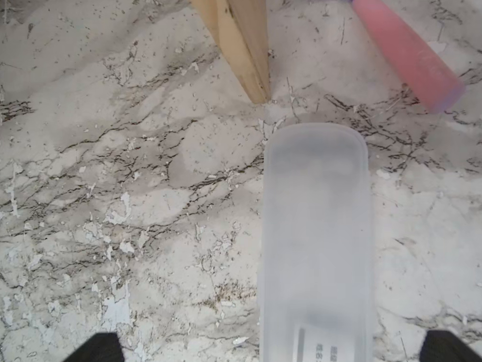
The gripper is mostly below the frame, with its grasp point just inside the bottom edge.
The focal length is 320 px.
To bring the fingertips to the pink handle, the gripper must move 0.102m to the right, 0.048m up and 0.153m forward.
